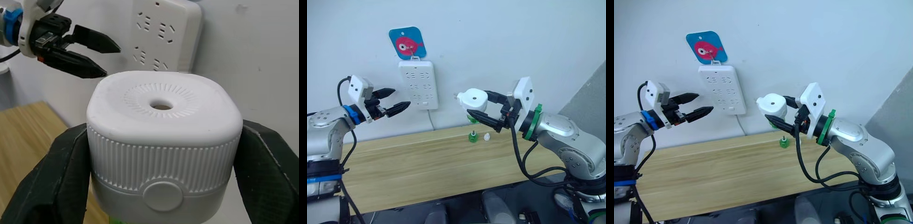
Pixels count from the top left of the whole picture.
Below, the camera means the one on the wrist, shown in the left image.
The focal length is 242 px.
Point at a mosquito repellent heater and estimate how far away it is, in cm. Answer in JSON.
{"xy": [163, 130], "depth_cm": 7.2}
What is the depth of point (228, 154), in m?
0.08
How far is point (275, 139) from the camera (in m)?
0.07
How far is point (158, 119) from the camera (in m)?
0.08
